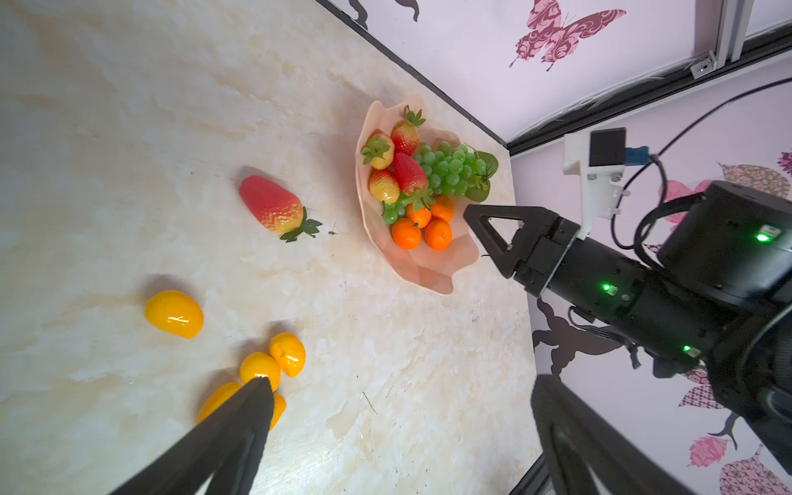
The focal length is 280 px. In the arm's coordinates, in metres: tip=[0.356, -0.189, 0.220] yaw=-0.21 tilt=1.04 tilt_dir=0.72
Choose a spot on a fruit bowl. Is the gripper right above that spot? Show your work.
Fruit bowl: pixel (425, 267)
Spot straight below the gripper: (227, 356)
Offset right in the image ≈ 0.224 m
Offset up in the image ≈ 0.097 m
Image right, in the arm's axes = (cos(yaw), sin(yaw)) = (cos(-0.21), sin(-0.21)) = (0.978, -0.208)
Image up, in the arm's axes = (-sin(yaw), cos(yaw)) = (0.208, 0.978)
Move = offset right × image right + offset up × image up = 0.224 × (0.978, -0.208) + 0.097 × (0.208, 0.978) = (0.239, 0.048) m
Target = tip + move = (0.356, -0.189) + (0.239, 0.048) = (0.595, -0.141) m
Length of the move = √(0.239² + 0.048²) = 0.244 m
Lined up (within 0.02 m)? 0.244 ≥ 0.02, so no
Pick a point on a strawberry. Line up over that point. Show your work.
Strawberry: pixel (405, 131)
Spot straight below the gripper: (227, 356)
Offset right in the image ≈ 0.154 m
Offset up in the image ≈ 0.253 m
Image right, in the arm's axes = (cos(yaw), sin(yaw)) = (cos(-0.21), sin(-0.21)) = (0.978, -0.208)
Image up, in the arm's axes = (-sin(yaw), cos(yaw)) = (0.208, 0.978)
Move = offset right × image right + offset up × image up = 0.154 × (0.978, -0.208) + 0.253 × (0.208, 0.978) = (0.203, 0.215) m
Target = tip + move = (0.356, -0.189) + (0.203, 0.215) = (0.559, 0.026) m
Length of the move = √(0.203² + 0.215²) = 0.296 m
Already lined up (within 0.02 m)? 0.296 ≥ 0.02, so no
